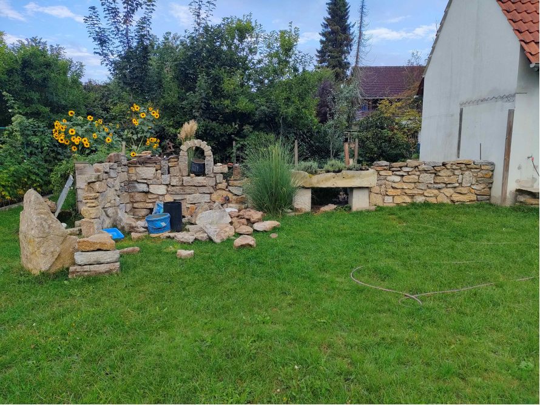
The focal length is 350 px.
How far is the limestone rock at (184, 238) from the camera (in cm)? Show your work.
Edge pixels: (174, 236), (195, 239)
True size ≈ 32.3 cm
Size in pixels = √((195 − 174)² + (239 − 236)²) = 21 px
Depth = focal length × true size / size in pixels = 350 × 32.3 / 21 = 538.3 cm
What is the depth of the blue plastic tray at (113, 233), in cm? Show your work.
Edge pixels: (102, 230), (124, 236)
True size ≈ 38.0 cm
Size in pixels = √((124 − 102)² + (236 − 230)²) = 23 px
Depth = focal length × true size / size in pixels = 350 × 38.0 / 23 = 578.3 cm
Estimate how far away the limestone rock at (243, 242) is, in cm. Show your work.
Edge pixels: (233, 242), (255, 241)
True size ≈ 31.6 cm
Size in pixels = √((255 − 233)² + (242 − 241)²) = 22 px
Depth = focal length × true size / size in pixels = 350 × 31.6 / 22 = 502.7 cm
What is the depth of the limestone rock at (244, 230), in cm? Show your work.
Edge pixels: (235, 229), (253, 230)
True size ≈ 29.3 cm
Size in pixels = √((253 − 235)² + (230 − 229)²) = 18 px
Depth = focal length × true size / size in pixels = 350 × 29.3 / 18 = 569.7 cm
